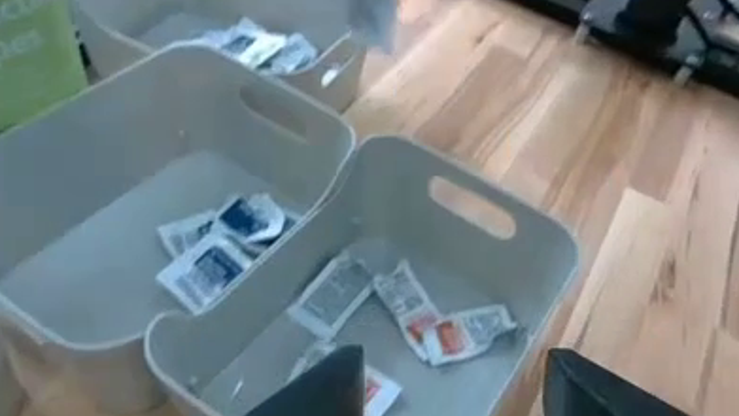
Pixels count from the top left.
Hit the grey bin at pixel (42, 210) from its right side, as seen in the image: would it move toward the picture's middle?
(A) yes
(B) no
B
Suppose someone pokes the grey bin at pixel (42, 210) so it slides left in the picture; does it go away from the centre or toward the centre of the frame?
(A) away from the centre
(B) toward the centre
A
